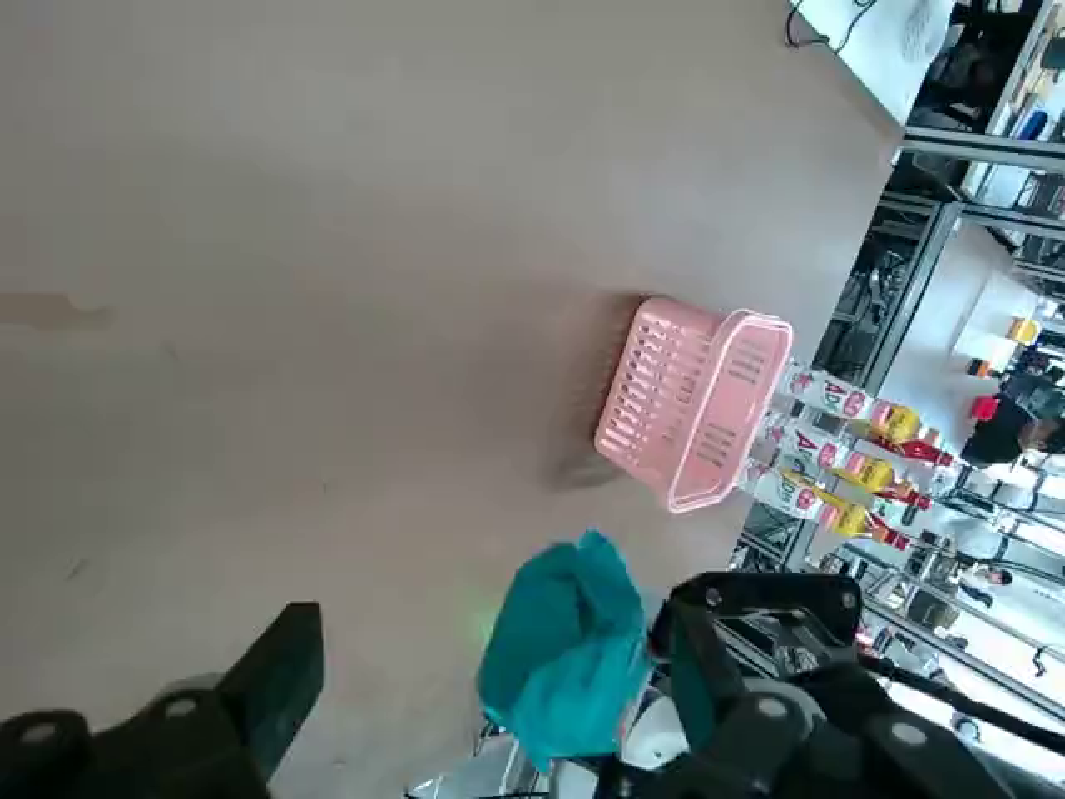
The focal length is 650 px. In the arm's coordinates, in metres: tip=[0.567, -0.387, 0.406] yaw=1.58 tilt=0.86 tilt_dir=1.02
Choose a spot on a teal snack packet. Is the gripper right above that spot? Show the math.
Teal snack packet: pixel (564, 650)
Spot straight below the gripper: (80, 253)
Offset right in the image: about 0.030 m
Offset up in the image: about -0.044 m
Image right, in the arm's axes = (cos(yaw), sin(yaw)) = (cos(1.58), sin(1.58)) = (-0.009, 1.000)
Image up, in the arm's axes = (-sin(yaw), cos(yaw)) = (-1.000, -0.009)
Move = offset right * image right + offset up * image up = 0.030 * (-0.009, 1.000) + (-0.044) * (-1.000, -0.009) = (0.044, 0.030) m
New position = tip + move = (0.567, -0.387) + (0.044, 0.030) = (0.611, -0.357) m
Length of the move = sqrt(0.044^2 + 0.030^2) = 0.053 m
Lined up (within 0.02 m)? 0.053 >= 0.02, so no
